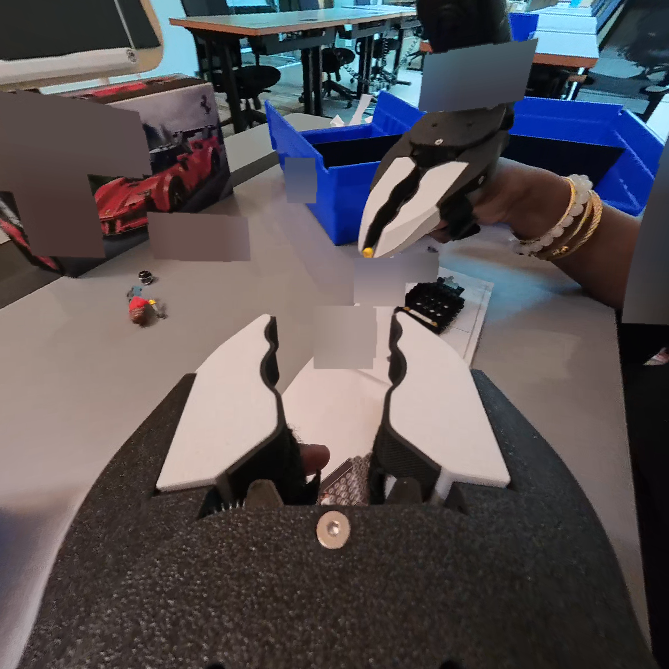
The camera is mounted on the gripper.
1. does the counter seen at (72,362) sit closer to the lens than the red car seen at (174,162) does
yes
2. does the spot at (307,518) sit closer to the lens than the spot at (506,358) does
yes
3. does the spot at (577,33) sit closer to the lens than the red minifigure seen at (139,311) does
no
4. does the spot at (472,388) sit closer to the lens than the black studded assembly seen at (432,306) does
yes
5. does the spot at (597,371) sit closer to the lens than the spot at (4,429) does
no
